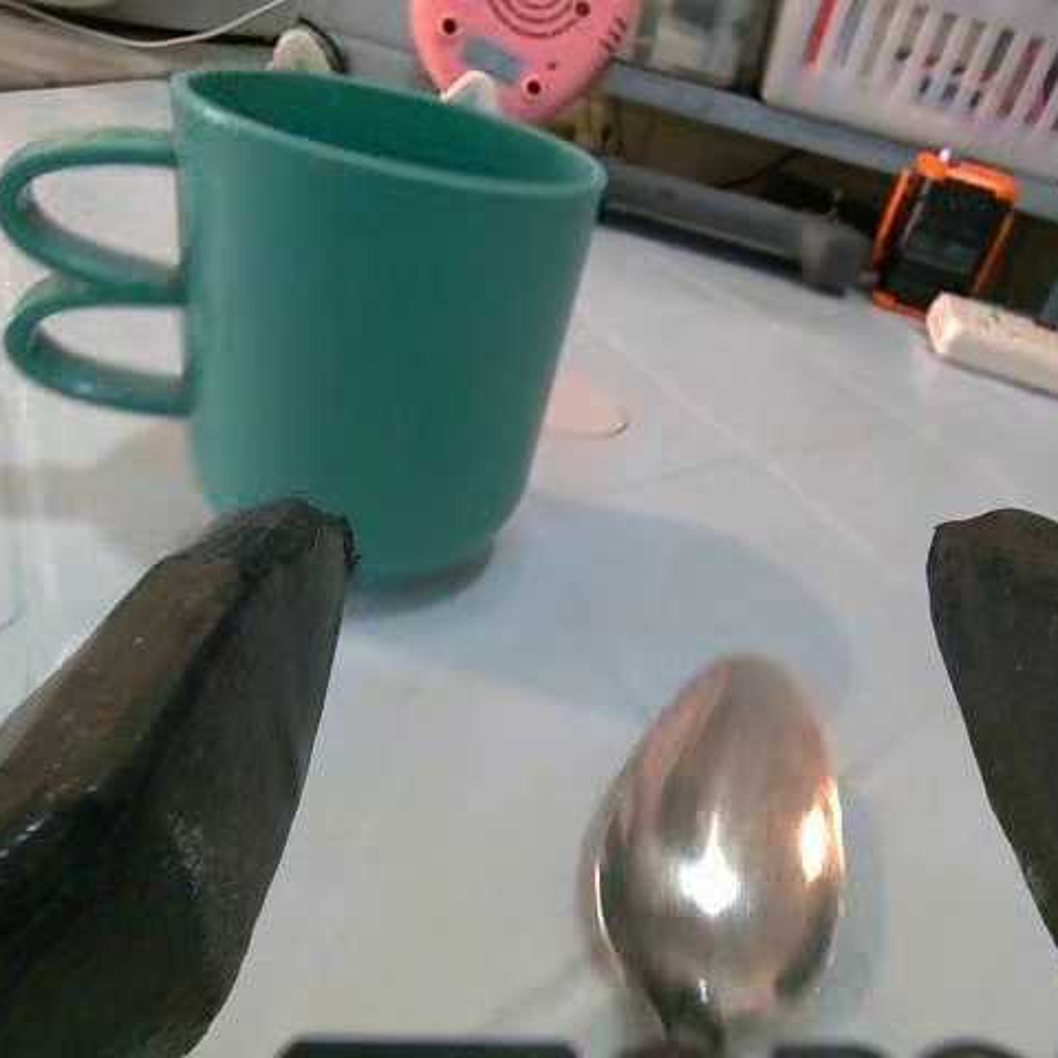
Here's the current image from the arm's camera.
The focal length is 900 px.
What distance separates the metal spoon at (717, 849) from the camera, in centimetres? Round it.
Roughly 14 cm.
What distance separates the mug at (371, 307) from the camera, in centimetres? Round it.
Roughly 15 cm.
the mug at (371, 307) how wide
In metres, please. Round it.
About 0.10 m across.
